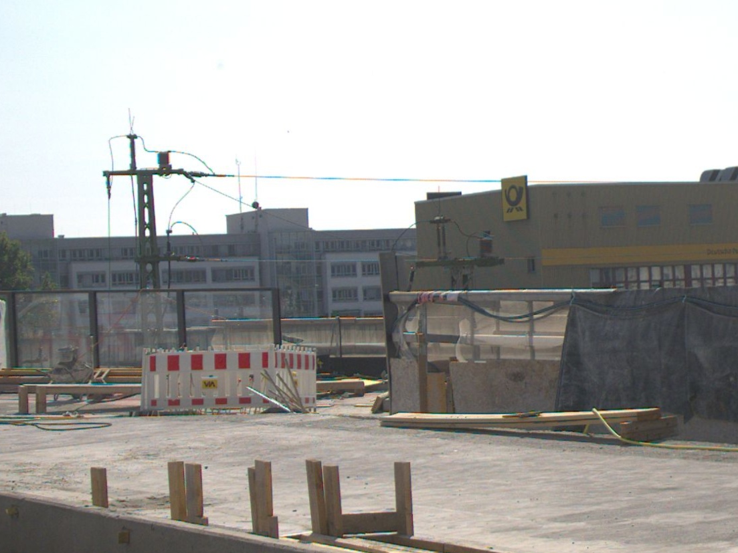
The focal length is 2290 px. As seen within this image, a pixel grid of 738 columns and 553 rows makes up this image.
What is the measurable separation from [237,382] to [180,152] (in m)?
25.2

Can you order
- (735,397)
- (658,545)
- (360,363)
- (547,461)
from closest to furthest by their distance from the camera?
(658,545) → (547,461) → (735,397) → (360,363)

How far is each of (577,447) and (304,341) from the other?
2463 centimetres

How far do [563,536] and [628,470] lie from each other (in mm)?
3905

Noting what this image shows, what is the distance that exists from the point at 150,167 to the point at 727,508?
4595 cm

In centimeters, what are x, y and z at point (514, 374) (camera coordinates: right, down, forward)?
(162, 108, 2558)

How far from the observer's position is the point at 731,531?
1470cm

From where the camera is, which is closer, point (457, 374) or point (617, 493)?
point (617, 493)

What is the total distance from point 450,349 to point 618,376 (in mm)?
6039

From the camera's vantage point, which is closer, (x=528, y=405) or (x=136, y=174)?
(x=528, y=405)

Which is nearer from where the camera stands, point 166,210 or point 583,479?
point 583,479

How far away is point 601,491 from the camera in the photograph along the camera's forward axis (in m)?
17.3

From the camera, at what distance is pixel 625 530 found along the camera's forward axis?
15.0 metres

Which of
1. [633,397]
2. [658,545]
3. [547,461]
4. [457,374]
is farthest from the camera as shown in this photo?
[457,374]

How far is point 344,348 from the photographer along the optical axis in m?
45.2

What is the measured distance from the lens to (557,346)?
2488 centimetres

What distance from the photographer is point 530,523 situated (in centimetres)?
1573

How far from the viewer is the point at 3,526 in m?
12.3

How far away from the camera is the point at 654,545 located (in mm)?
14321

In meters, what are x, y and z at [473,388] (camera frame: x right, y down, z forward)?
(1.20, 1.29, 26.37)

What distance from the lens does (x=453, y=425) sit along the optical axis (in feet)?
78.0

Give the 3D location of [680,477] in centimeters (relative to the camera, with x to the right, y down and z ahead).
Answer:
(243, 157, 1787)

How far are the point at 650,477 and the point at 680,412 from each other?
4.92m
